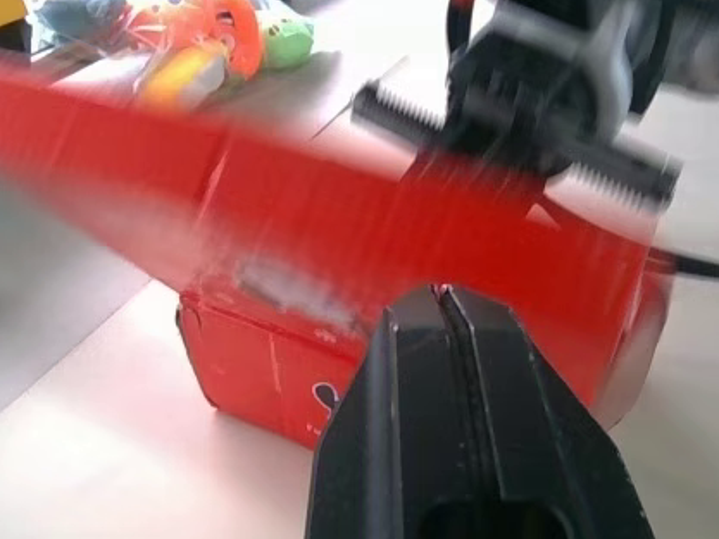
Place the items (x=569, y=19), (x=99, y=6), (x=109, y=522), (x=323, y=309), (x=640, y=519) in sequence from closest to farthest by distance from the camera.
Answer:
(x=640, y=519) → (x=323, y=309) → (x=569, y=19) → (x=109, y=522) → (x=99, y=6)

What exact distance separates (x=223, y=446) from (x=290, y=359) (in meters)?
0.08

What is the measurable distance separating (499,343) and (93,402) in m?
0.30

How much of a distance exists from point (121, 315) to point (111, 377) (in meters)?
0.04

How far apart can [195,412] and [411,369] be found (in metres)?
0.28

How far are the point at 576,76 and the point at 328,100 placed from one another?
0.35 metres

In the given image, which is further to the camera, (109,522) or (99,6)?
(99,6)

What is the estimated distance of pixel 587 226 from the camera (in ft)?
0.48

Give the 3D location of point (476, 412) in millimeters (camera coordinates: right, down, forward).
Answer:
(11, 14, 64)

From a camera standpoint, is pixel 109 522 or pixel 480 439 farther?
pixel 109 522

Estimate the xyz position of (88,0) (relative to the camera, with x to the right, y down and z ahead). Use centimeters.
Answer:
(-19.5, -19.5, 49.8)

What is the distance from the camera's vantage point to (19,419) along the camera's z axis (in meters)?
0.33

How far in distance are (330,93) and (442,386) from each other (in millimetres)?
522

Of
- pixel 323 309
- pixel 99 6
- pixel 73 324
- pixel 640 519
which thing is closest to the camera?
pixel 640 519

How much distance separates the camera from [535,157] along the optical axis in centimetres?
24.0

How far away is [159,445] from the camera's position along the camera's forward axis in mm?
315

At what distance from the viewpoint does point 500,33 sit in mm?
221

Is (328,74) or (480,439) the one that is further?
(328,74)

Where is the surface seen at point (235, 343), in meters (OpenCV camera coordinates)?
(-0.049, 0.030, 0.274)

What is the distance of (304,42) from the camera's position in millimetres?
591

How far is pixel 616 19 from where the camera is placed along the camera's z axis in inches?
8.87

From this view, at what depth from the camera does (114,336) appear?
1.200ft

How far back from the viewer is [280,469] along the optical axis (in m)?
0.30
